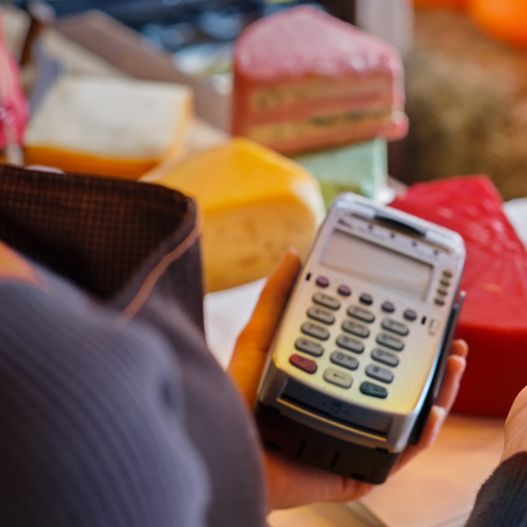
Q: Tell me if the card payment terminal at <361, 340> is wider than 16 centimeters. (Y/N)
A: N
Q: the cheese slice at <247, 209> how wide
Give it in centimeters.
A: That'd be about 11.1 centimeters.
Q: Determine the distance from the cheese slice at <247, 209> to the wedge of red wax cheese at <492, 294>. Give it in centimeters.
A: I'd say 24.4 centimeters.
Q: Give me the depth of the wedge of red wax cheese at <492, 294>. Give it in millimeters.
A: Roughly 1019 millimeters from the viewpoint.
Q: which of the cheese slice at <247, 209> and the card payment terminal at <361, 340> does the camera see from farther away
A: I think the cheese slice.
